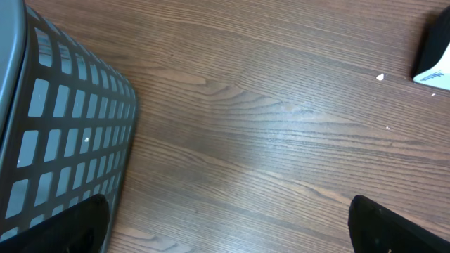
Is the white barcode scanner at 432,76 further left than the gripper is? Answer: no
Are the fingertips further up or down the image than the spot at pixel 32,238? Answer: The fingertips are further up in the image.
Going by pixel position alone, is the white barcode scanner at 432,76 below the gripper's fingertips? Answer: No.
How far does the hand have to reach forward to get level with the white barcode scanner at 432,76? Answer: It's 26.9 cm.
